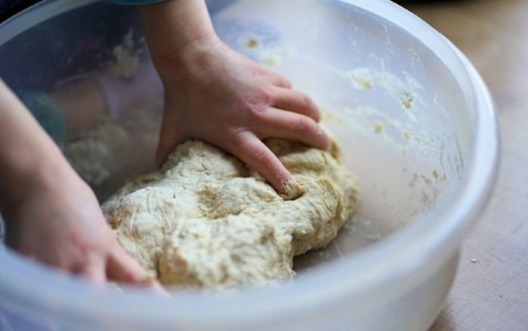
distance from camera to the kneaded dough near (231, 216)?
Approx. 25.6in.

